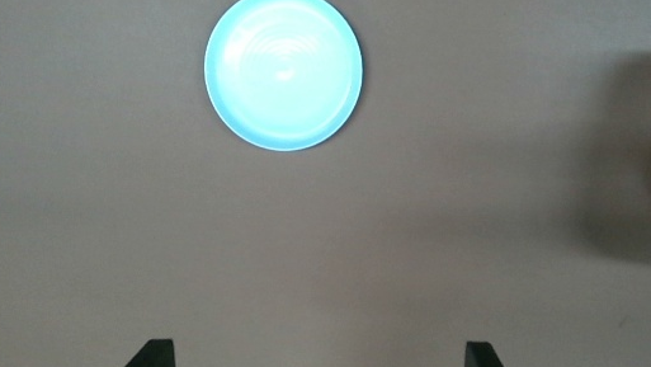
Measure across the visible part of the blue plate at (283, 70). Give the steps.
Actual size ≈ 18.6 cm
Edge pixels: (204, 69), (363, 69)
Size in the image = 363 - 204 = 159 px
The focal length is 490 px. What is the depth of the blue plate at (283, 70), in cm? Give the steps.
Distance from the camera = focal length × actual size / size in the image = 490 × 18.6 / 159 = 57.3 cm
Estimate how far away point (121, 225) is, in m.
0.634
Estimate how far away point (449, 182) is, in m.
0.607
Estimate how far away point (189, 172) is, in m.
0.617
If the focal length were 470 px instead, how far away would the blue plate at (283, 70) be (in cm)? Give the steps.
Distance from the camera = focal length × actual size / size in the image = 470 × 18.6 / 159 = 55.0 cm
